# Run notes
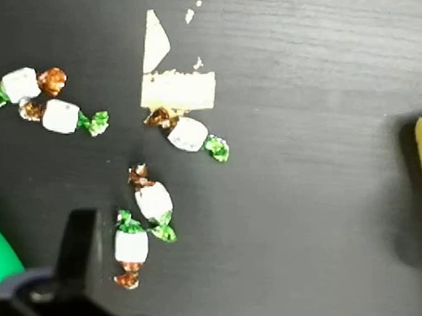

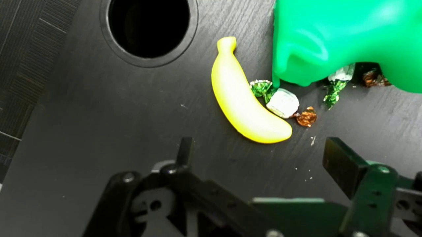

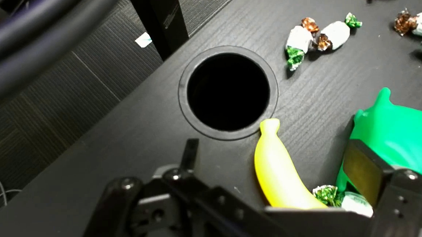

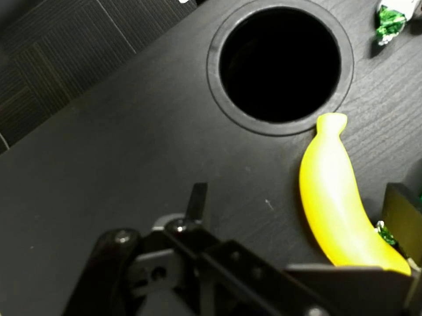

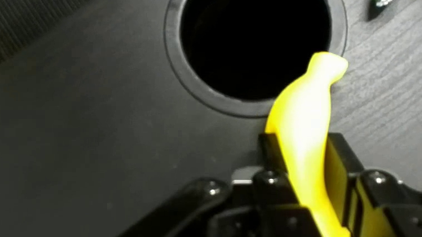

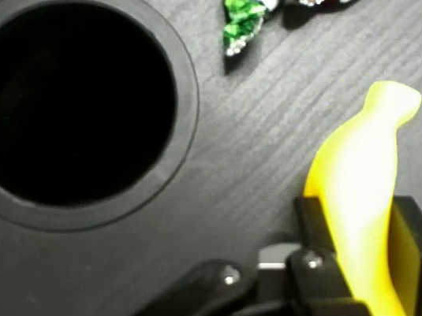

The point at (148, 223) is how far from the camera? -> 199 mm, roughly.
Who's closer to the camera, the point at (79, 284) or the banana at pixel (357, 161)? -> The banana at pixel (357, 161) is nearer the lens.
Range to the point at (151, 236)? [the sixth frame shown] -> Around 198 mm.
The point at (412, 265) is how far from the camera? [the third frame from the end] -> It's roughly 161 mm from the lens.
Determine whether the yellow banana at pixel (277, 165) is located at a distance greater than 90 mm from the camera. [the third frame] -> Yes.
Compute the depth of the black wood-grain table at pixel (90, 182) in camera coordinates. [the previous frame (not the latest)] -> The black wood-grain table at pixel (90, 182) sits about 198 mm away.
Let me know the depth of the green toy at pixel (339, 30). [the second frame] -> I'd estimate 149 mm.
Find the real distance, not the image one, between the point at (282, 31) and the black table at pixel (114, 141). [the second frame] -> Estimated: 172 mm.
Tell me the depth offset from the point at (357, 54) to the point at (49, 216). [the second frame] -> Looks like 82 mm.
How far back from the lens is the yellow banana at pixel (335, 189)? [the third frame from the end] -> Depth: 171 mm.
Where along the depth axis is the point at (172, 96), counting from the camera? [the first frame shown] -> Around 423 mm.
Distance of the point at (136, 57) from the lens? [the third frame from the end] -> About 210 mm.
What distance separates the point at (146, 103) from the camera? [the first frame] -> It's 421 mm away.
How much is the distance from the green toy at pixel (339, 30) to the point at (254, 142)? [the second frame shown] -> About 110 mm apart.
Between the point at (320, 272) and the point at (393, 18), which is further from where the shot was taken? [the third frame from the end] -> The more distant is the point at (393, 18).
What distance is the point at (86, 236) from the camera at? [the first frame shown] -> Depth: 136 mm.
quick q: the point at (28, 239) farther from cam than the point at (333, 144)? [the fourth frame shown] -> Yes.
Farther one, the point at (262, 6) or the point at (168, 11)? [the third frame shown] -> The point at (168, 11) is the more distant one.
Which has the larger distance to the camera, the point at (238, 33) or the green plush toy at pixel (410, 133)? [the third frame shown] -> The point at (238, 33), by depth.
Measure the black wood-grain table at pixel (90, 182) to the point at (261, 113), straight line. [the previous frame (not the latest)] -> Somewhere around 89 mm.
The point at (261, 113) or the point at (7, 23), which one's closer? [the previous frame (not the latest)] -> The point at (261, 113) is closest.
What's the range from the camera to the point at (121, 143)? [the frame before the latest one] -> That's 199 mm.
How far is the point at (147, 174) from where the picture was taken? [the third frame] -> 225 mm from the camera.
